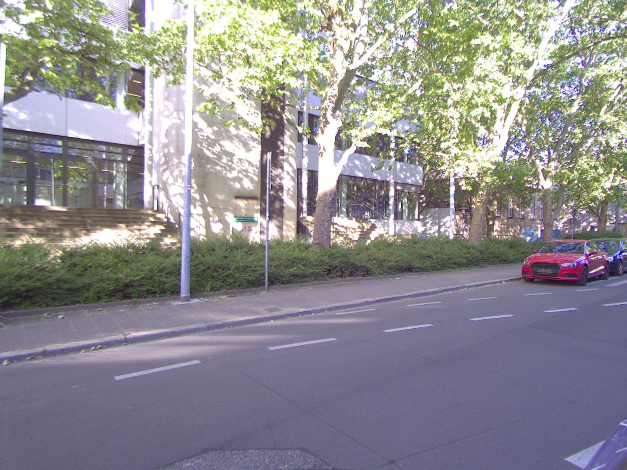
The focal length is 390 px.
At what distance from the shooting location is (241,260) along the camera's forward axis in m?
9.58

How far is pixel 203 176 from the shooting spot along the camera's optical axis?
1679cm

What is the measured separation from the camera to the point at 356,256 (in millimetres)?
12079

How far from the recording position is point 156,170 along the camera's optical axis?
56.6ft

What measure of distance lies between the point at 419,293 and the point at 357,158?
67.7 ft

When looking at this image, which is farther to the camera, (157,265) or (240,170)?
(240,170)

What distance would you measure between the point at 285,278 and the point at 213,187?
866 centimetres

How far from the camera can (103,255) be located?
8264 millimetres

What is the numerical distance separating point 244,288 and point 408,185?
88.1 ft

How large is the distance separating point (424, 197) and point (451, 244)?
28743 millimetres

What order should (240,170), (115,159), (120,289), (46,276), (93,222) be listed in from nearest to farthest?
(46,276)
(120,289)
(93,222)
(240,170)
(115,159)

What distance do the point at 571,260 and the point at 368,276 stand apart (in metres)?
6.28

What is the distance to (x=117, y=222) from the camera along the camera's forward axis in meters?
14.6

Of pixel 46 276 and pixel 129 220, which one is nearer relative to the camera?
pixel 46 276

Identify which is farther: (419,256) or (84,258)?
(419,256)

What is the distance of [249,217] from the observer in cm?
1823

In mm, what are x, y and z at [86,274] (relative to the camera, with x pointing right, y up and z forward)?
(-4399, -745, 7635)

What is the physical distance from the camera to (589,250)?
492 inches

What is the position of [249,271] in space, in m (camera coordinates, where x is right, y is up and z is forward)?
(-1.55, -0.84, 9.41)

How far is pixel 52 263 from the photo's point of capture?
24.1 feet

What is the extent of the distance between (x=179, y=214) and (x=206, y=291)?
22.2 feet

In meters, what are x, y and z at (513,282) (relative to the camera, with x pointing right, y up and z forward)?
(6.50, -1.47, 12.52)

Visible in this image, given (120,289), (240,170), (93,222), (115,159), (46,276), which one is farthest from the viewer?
(115,159)
